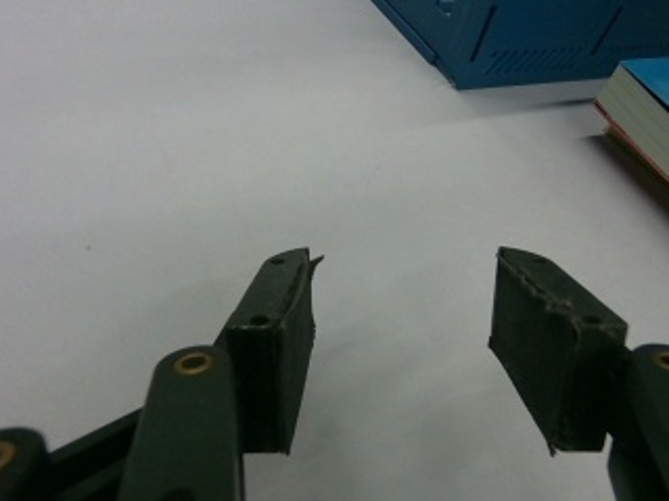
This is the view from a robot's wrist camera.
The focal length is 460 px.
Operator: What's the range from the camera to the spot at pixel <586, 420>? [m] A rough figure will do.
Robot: 0.07
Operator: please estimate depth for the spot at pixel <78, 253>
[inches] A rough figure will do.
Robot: 5
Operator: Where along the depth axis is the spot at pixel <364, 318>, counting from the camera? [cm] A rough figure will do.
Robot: 13
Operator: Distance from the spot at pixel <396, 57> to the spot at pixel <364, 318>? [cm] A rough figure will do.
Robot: 16
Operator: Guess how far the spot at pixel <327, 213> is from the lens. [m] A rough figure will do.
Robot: 0.16
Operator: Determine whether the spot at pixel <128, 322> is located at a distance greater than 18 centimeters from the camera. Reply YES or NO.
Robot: NO
